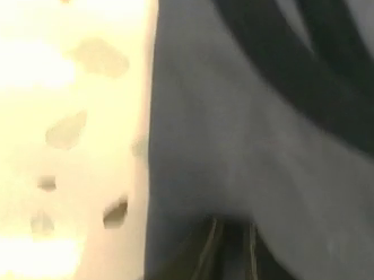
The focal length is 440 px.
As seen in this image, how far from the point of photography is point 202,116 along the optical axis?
0.145 metres

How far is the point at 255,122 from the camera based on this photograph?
0.146 meters

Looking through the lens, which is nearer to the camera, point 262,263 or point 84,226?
point 262,263

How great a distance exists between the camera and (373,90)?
14.7 centimetres

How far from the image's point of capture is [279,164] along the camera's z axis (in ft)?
0.486

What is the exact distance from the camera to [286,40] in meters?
0.143

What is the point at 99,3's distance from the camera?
142 millimetres

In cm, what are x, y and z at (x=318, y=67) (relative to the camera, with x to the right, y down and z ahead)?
(4.4, -2.5, 14.5)

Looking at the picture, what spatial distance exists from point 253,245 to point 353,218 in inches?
2.29

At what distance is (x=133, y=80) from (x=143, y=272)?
0.214 ft

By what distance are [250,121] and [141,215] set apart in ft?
0.158

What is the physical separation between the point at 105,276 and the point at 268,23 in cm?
10.1

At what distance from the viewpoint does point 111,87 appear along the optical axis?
0.145 m

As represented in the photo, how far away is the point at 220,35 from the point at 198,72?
14 mm

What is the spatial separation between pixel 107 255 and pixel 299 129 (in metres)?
0.078

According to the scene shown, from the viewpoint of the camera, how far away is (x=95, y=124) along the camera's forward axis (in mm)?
147

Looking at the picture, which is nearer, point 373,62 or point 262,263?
point 262,263

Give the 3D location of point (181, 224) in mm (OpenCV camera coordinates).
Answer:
(-2, 28, 149)

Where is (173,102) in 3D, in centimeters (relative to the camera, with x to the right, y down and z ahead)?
(-0.4, -1.2, 14.4)

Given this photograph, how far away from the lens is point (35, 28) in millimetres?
142
